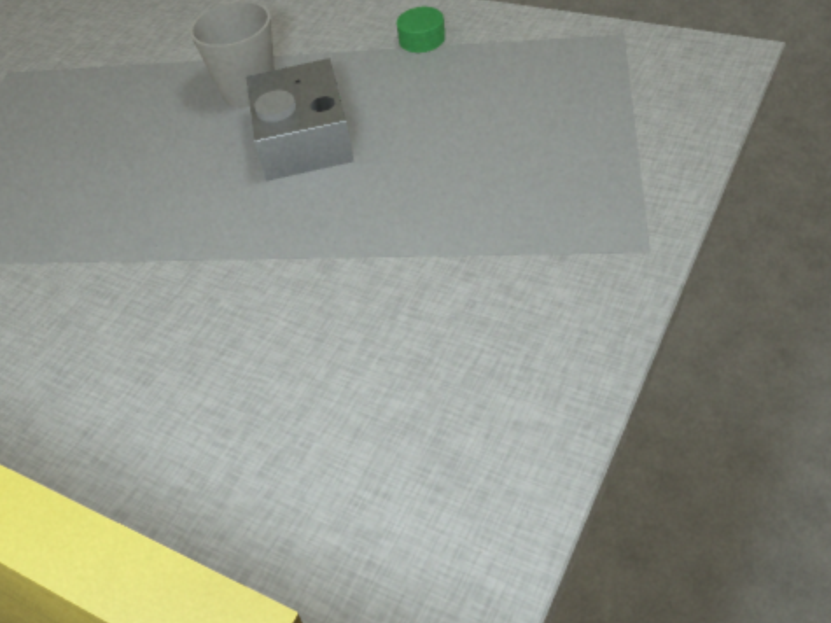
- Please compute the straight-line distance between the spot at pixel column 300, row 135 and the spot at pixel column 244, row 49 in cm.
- approximately 12 centimetres
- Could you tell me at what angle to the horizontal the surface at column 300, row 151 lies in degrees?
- approximately 90 deg
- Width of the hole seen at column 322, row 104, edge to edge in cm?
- approximately 2 centimetres
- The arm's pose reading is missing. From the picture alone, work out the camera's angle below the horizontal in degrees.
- approximately 48 deg
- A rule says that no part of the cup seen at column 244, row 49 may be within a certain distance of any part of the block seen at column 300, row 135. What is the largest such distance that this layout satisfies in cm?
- approximately 1 centimetre
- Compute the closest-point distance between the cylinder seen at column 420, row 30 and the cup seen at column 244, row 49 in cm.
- approximately 13 centimetres
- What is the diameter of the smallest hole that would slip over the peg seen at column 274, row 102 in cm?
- approximately 4 centimetres
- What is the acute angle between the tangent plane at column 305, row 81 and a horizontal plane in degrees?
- approximately 1 deg
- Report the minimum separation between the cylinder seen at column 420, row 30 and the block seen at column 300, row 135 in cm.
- approximately 10 centimetres
